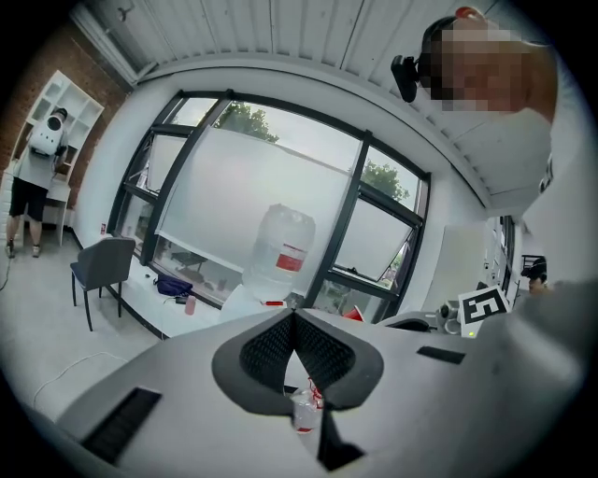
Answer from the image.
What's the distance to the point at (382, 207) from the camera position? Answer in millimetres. 1259 millimetres.
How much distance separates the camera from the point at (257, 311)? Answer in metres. 0.550 metres.
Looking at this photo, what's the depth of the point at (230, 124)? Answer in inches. 48.1 inches.
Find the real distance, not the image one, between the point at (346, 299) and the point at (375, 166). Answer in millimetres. 1482 millimetres.
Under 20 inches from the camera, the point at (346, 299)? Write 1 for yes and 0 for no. 0
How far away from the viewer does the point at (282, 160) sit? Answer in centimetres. 122.6 centimetres.
